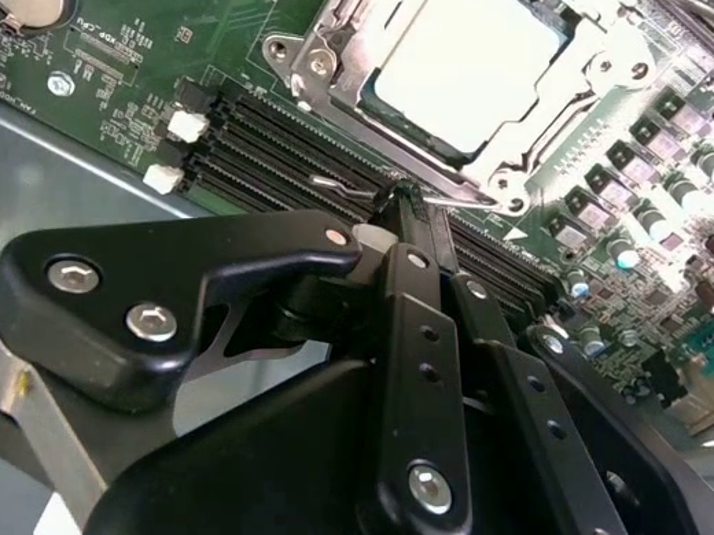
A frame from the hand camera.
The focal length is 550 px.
(1) Depth-wise, how much farther is the cpu near (477, 48) than point (212, 286)?
A: 37 mm
B: 113 mm
C: 64 mm
Solution: C
(2) Taking point (407, 122) as the closer one, how much farther is point (651, 397)?
A: 45 mm
B: 65 mm
Solution: B
(3) Estimate the camera's range to point (186, 494).
A: 60 mm
B: 128 mm
C: 13 mm
D: 28 mm
Solution: A
(4) I wonder if point (662, 302) is further away from the camera than point (11, 129).
A: Yes
B: No
Solution: A
(5) How far from the cpu near (477, 48) is point (651, 397)?
A: 174 mm
B: 124 mm
Solution: A
(6) the depth at point (393, 59)?
A: 78 mm
B: 155 mm
C: 39 mm
D: 309 mm
Solution: B
(7) Estimate the distance that separates point (407, 122) and point (393, 59).
A: 5 mm
B: 10 mm
C: 22 mm
Solution: C
